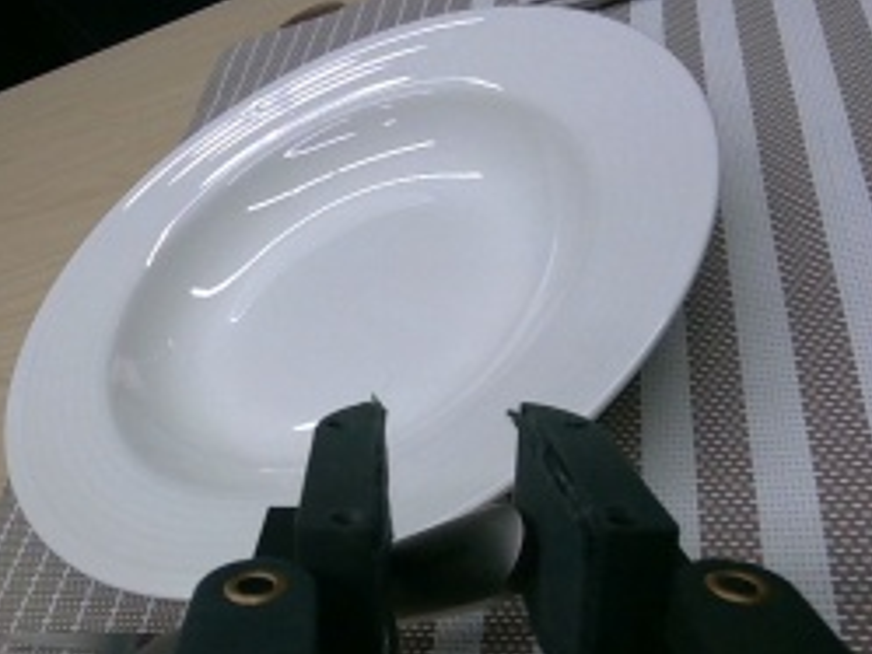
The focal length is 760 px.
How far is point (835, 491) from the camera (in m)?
0.154
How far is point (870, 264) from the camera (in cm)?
18.1
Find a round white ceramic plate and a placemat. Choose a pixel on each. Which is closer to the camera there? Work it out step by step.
Round white ceramic plate: at (414, 239), depth ≈ 24.6 cm
Placemat: at (856, 421), depth ≈ 16.1 cm
Depths: 16.1 < 24.6
Closer: placemat
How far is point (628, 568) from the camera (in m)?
0.075
